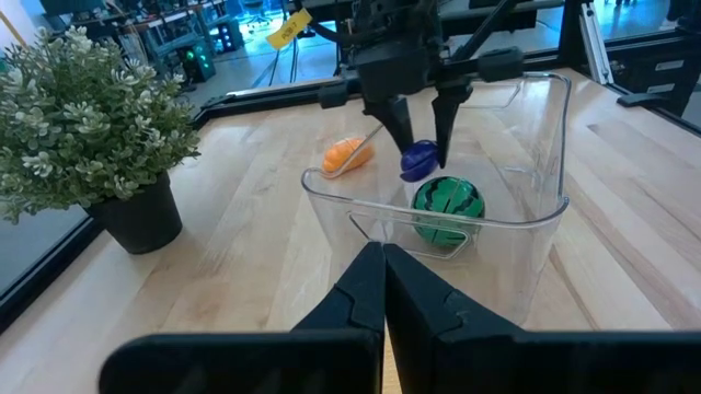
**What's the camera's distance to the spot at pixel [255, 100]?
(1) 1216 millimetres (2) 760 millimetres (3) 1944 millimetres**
(2)

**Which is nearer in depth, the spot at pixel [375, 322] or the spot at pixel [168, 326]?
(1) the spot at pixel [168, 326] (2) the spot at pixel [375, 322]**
(2)

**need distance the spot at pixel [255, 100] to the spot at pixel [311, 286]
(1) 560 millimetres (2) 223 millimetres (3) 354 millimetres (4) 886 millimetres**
(1)

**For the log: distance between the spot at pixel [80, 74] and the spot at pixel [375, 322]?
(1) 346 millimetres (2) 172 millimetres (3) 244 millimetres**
(1)

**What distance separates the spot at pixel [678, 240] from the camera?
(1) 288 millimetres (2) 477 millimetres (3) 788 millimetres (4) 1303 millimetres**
(1)

